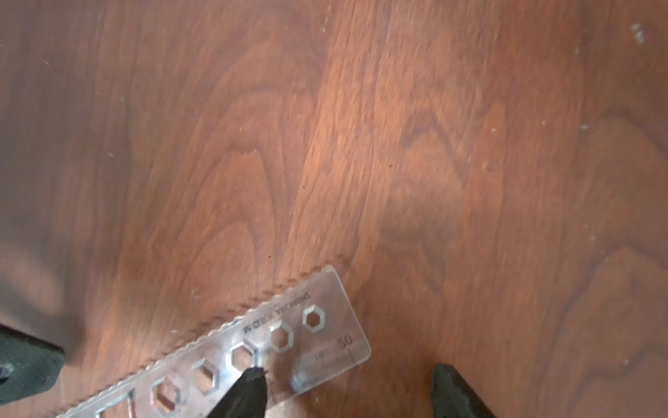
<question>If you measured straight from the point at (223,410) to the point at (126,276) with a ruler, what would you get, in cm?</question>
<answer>Just about 7.5 cm.</answer>
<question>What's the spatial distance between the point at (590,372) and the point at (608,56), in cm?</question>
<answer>My estimate is 9.6 cm.</answer>
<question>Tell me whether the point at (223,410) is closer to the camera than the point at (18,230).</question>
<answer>yep</answer>
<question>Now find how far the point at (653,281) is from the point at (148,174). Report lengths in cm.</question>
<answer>Around 18.0 cm.</answer>
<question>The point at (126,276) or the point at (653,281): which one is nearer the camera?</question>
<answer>The point at (653,281) is nearer.</answer>
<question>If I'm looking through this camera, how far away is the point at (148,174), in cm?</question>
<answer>I'd say 11.9 cm.</answer>
